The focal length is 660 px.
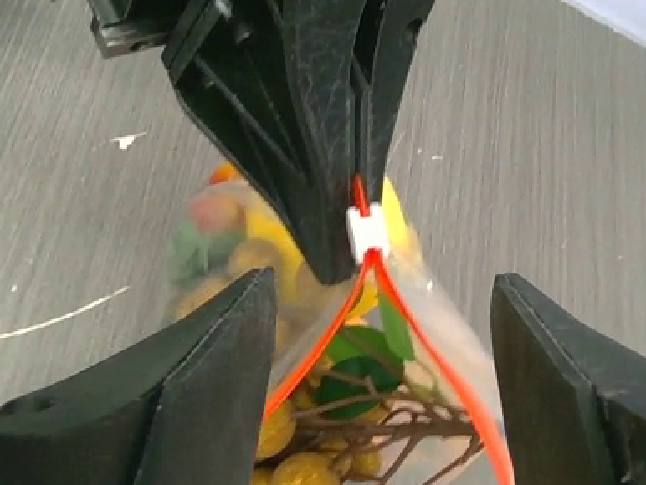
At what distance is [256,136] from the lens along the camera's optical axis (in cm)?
20.1

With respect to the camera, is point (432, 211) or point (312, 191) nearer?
point (312, 191)

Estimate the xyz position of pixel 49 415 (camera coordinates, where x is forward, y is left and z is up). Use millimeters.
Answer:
(72, 28, -18)

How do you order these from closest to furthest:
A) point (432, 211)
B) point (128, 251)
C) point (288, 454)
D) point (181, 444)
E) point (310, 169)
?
point (181, 444) < point (310, 169) < point (288, 454) < point (128, 251) < point (432, 211)

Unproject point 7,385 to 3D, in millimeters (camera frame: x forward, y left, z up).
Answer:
(379, 170, -77)

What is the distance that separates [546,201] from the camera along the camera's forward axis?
58.2 cm

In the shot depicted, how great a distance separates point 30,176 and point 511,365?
0.361 metres

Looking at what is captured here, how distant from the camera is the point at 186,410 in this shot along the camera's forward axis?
0.297ft

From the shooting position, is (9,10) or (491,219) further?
(491,219)

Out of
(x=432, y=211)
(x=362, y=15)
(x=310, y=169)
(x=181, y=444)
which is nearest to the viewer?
(x=181, y=444)

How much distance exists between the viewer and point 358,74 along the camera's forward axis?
0.550 feet

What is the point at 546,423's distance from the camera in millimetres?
98

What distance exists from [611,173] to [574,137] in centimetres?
5.4

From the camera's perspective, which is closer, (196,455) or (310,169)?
(196,455)

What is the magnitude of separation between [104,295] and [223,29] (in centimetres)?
27.6

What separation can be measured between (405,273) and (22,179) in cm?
29.5

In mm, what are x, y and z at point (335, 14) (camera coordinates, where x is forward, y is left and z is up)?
(145, -3, 51)

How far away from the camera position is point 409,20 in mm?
164

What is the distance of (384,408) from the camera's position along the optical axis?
27.0cm

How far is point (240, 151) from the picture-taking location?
203mm

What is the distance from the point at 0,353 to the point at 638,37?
27.55 inches

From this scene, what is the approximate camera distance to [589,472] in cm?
7.7

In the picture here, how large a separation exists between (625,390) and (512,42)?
60.2cm
